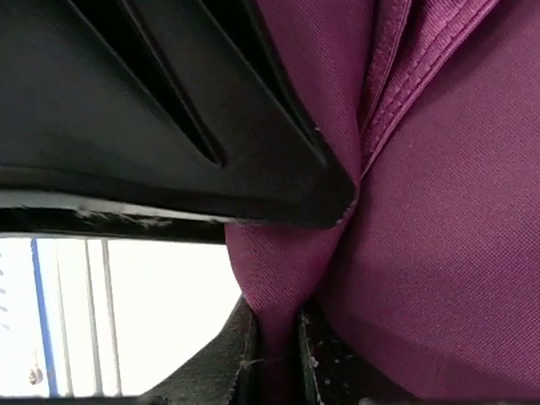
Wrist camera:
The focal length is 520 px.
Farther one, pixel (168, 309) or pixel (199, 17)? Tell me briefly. Farther: pixel (168, 309)
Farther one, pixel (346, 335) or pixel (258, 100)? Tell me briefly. Farther: pixel (346, 335)
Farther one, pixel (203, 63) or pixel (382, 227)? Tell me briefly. Farther: pixel (382, 227)
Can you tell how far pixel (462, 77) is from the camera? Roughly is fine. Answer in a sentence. I'd say 5 inches.
